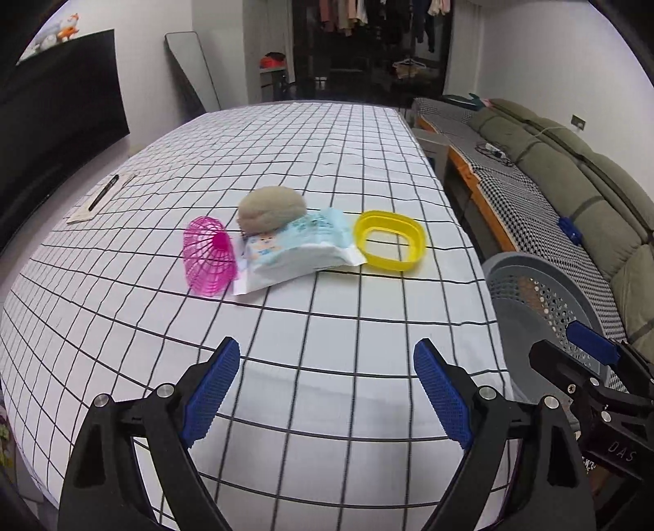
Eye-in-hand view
Between the table seen at (368, 172) and the wipes packet seen at (299, 253), the greater distance from the camera belongs to the table.
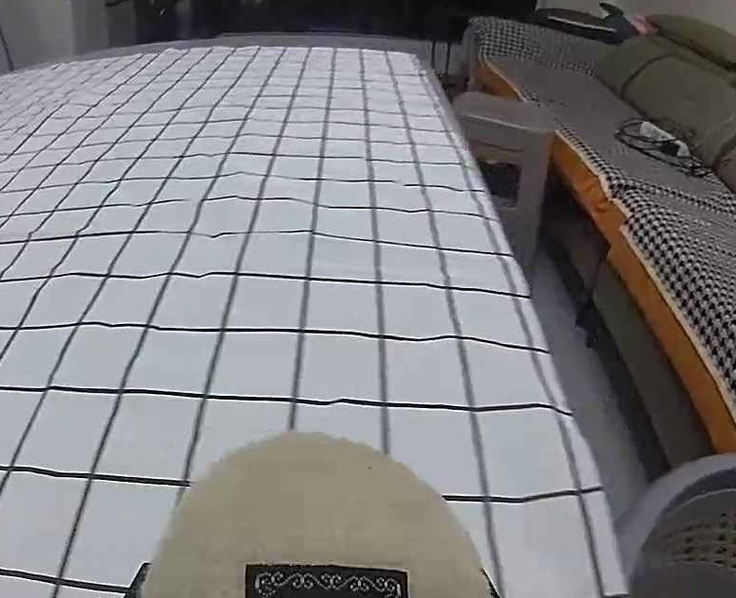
Between the checked tablecloth seen at (87, 290) and the point at (335, 80), the greater distance from the camera belongs to the point at (335, 80).
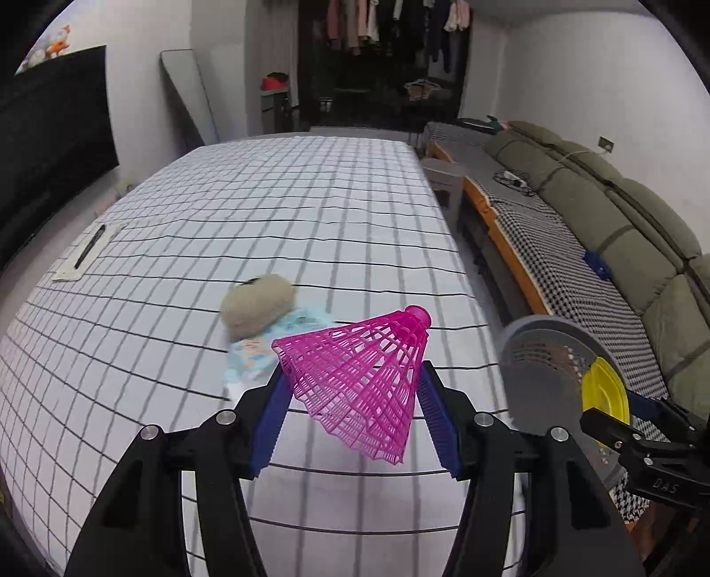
Between the point at (454, 351) and the checked table seen at (266, 213), the greater distance from the camera belongs to the checked table seen at (266, 213).
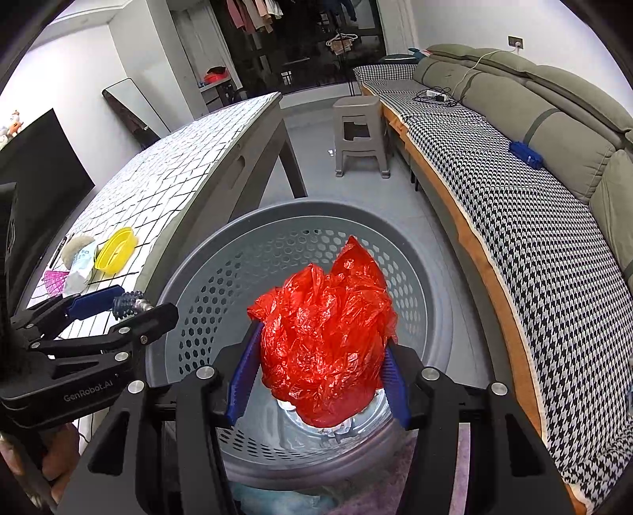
Between the bag seen at (326, 337) and the point at (459, 255), the greater distance from the camera belongs to the point at (459, 255).
